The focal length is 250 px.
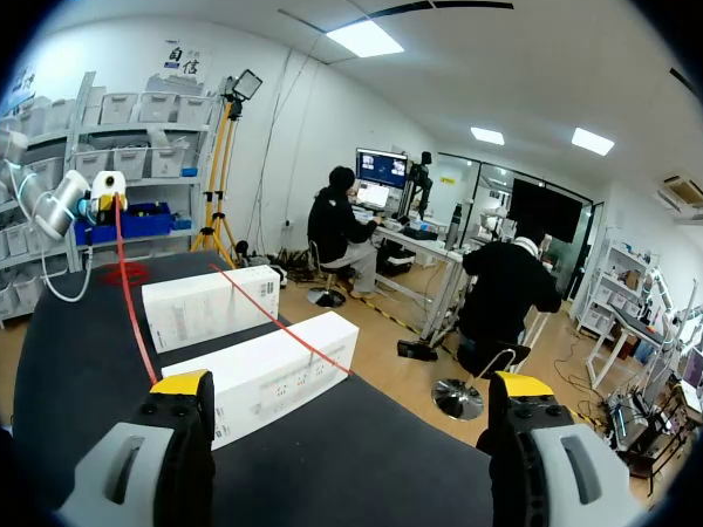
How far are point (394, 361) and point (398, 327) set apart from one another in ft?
1.495

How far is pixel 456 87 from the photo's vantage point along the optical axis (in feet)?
7.538

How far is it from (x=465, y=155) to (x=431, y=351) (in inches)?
205.42

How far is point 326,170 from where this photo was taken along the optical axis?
3.219m

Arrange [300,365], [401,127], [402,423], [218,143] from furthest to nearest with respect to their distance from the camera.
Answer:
[401,127]
[218,143]
[402,423]
[300,365]

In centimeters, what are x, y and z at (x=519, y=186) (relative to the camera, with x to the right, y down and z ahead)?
(130.4, -60.5, 153.1)

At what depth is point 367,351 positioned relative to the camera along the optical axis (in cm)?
167.6

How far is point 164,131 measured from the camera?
120.8 centimetres

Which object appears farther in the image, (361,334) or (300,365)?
(361,334)

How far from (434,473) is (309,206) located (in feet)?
10.682

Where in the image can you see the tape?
(136, 316)

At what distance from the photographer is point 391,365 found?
156.4 centimetres

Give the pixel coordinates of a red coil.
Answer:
[124, 274]

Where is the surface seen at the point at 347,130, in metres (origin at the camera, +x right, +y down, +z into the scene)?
(-0.060, -1.923, 3.208)

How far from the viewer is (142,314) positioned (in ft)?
1.286

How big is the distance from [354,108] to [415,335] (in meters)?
3.153

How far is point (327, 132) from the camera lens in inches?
117.26

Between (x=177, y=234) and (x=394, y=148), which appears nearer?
(x=177, y=234)

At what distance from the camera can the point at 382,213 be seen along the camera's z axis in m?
2.525
